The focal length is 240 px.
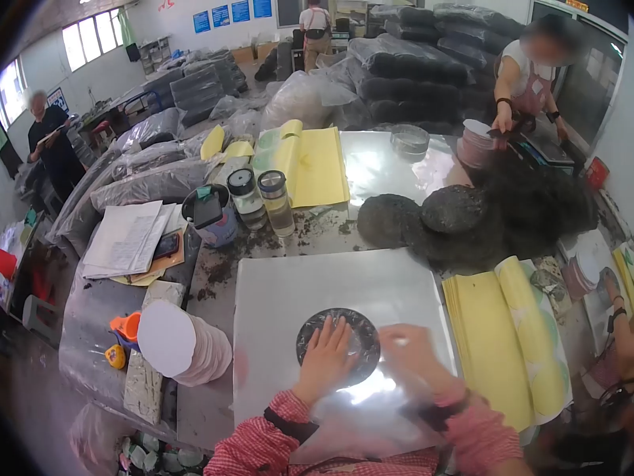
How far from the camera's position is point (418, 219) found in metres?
0.649

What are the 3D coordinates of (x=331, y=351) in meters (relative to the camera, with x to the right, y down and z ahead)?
(0.025, 0.219, 0.432)

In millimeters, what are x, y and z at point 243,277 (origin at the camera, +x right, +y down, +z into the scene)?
(-193, 102, 611)

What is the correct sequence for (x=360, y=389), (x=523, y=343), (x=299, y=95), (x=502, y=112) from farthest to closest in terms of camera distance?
(x=299, y=95), (x=360, y=389), (x=502, y=112), (x=523, y=343)

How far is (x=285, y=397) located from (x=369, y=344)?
210 mm

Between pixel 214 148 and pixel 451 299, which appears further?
pixel 214 148

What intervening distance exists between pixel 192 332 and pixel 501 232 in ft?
2.531

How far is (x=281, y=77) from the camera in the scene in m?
3.138

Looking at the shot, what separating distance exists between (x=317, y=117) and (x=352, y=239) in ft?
4.827

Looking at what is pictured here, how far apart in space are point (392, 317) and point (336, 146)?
0.676 m

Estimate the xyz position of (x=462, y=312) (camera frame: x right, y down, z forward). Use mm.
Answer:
(355, 185, 501)

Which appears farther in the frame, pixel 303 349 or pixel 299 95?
pixel 299 95

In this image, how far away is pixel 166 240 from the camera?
669 mm

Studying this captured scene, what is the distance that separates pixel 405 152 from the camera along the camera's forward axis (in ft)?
2.947

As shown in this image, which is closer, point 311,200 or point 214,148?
point 311,200

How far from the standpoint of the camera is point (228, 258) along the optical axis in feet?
2.199

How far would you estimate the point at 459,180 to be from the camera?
0.832 m

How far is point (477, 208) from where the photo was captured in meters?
0.561

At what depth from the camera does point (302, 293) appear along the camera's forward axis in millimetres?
591

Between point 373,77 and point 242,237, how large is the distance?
4.889ft

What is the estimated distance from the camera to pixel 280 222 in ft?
2.143

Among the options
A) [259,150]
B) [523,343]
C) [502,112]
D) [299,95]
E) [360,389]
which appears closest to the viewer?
[523,343]

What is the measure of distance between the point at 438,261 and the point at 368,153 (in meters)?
0.520
